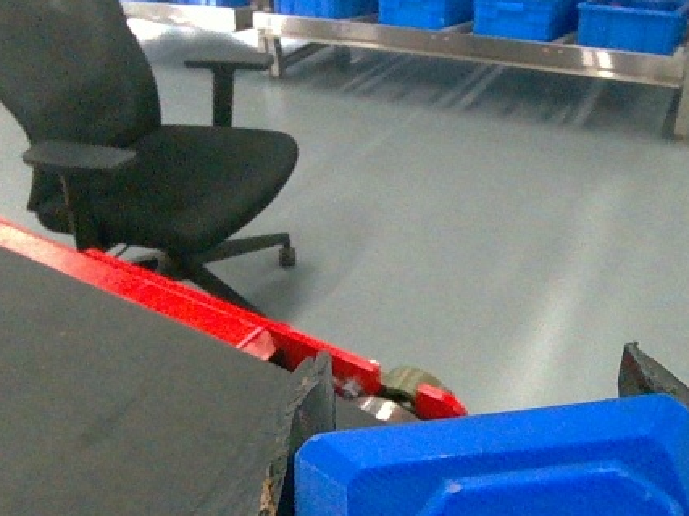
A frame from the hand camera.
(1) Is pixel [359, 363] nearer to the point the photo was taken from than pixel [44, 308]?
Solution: Yes.
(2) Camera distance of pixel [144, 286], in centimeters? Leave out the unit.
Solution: 60.3
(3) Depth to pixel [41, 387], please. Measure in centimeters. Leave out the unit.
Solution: 50.5
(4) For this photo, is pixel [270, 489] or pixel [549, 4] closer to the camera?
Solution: pixel [270, 489]
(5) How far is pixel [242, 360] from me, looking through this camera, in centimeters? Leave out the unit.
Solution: 50.5
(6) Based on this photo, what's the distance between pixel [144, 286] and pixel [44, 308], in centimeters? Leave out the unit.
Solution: 8.1
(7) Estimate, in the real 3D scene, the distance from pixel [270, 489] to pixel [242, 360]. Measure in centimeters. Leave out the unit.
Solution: 44.3
